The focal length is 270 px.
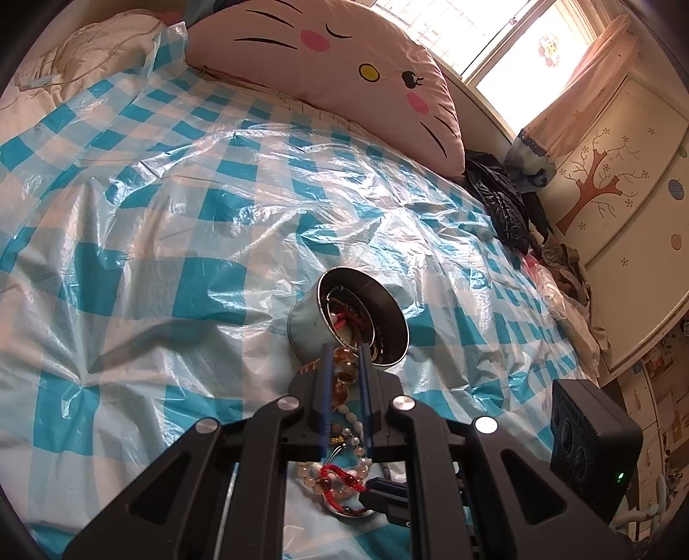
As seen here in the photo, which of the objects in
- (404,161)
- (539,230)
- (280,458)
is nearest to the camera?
(280,458)

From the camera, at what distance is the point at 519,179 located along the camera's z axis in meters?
1.172

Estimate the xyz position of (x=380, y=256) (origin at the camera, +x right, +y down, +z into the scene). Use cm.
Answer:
(4.7, -4.3, 35.3)

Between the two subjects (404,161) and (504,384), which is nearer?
(504,384)

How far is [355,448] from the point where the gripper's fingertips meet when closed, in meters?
0.096

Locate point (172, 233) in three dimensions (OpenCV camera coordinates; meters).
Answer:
(-0.150, -0.048, 0.191)

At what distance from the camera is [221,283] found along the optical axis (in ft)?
0.617

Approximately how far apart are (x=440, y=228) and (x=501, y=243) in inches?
17.07

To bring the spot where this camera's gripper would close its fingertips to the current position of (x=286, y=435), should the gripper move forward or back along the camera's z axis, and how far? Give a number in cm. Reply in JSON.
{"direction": "back", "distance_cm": 6.2}

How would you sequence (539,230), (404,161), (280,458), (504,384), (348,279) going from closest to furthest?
(280,458), (348,279), (504,384), (404,161), (539,230)

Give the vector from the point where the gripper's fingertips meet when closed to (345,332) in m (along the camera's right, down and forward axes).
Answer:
(0.000, 0.007, 0.118)

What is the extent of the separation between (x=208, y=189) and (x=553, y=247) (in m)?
1.455

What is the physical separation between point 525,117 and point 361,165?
1344 millimetres

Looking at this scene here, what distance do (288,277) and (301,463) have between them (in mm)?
163

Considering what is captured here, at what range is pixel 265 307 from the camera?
0.207m

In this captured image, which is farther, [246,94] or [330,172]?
[246,94]

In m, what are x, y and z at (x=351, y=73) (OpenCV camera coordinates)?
(0.018, -0.634, 0.591)

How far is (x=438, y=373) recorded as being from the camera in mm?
286

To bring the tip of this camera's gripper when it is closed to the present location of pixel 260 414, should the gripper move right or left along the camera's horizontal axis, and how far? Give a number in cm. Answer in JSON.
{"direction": "left", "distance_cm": 2.6}

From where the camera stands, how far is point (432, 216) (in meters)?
0.618

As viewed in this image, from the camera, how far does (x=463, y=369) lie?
302 mm

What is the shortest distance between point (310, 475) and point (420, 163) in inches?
36.35

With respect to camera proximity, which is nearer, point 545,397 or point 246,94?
point 545,397

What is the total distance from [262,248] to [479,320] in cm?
32.5

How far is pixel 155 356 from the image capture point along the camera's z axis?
0.140m

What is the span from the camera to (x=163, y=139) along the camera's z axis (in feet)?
0.876

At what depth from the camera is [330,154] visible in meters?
0.525
